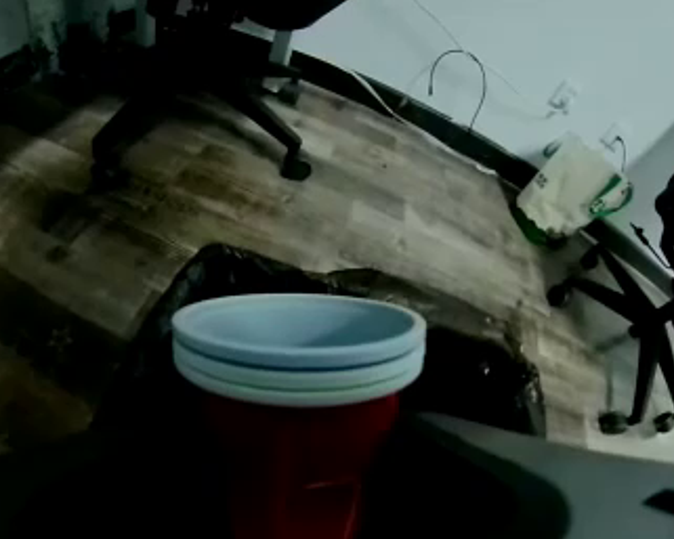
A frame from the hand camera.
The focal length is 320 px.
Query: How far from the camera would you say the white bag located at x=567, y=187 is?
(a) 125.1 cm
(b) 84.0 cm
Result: b
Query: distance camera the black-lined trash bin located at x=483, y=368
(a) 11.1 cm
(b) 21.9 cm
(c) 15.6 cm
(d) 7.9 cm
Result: b
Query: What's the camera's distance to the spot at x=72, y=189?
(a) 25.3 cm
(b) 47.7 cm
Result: b
